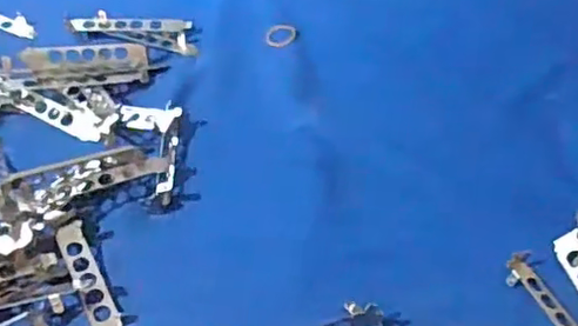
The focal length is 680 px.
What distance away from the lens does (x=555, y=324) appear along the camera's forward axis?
446mm

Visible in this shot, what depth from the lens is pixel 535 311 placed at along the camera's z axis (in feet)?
1.50

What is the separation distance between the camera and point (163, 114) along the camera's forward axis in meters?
0.59

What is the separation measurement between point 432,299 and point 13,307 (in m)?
0.29

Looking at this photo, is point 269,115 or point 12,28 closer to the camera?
point 269,115

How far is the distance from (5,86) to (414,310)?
420mm

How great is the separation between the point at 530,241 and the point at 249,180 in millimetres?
222

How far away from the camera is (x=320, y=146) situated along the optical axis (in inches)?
22.78

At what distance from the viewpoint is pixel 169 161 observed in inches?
22.19

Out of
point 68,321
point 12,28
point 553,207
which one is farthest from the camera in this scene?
point 12,28

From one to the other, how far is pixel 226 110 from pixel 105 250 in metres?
0.17

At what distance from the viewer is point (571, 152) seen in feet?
1.85

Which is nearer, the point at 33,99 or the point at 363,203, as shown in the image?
the point at 363,203

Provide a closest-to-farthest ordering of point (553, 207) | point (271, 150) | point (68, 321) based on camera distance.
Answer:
point (68, 321)
point (553, 207)
point (271, 150)

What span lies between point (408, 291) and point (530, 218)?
117 millimetres

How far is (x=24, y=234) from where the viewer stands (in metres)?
0.50

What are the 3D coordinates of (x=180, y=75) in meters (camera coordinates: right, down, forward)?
(-0.102, -0.081, 0.650)

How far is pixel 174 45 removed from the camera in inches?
26.93

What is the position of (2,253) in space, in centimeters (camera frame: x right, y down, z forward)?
(-20.8, 6.6, 49.3)

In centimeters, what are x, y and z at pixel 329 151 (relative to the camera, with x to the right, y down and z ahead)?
(3.4, -0.9, 57.5)

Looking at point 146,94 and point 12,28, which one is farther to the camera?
point 12,28

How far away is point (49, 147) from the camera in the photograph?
1.941ft

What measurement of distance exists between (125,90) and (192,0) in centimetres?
16.3
